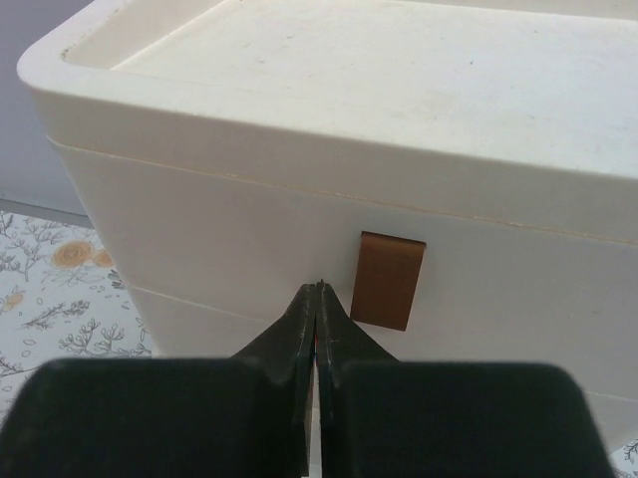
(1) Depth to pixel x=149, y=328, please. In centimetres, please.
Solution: Roughly 20.8 centimetres
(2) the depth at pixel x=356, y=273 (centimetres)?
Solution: Roughly 13.5 centimetres
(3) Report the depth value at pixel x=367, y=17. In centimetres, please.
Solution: Roughly 20.2 centimetres
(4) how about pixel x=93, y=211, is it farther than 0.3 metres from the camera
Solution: No
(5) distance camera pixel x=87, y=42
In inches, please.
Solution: Roughly 5.5 inches
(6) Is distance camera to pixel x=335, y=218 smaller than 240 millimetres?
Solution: Yes
